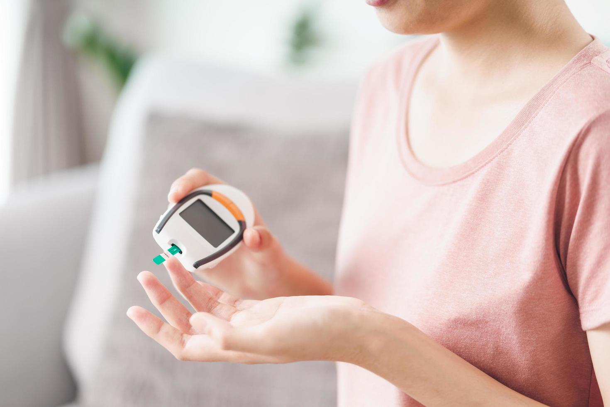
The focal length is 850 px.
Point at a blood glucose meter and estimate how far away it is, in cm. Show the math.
Position in the image: (203, 226)
Edges: (154, 258), (249, 199)
Span in pixels = sqrt((249 - 154)^2 + (258 - 199)^2) = 112 px
Actual span: about 7.8 cm
Distance from the camera = focal length * actual span / span in pixels = 850 * 7.8 / 112 = 59.2 cm
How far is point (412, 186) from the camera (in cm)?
58.0
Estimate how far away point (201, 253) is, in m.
0.576
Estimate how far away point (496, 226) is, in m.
0.520
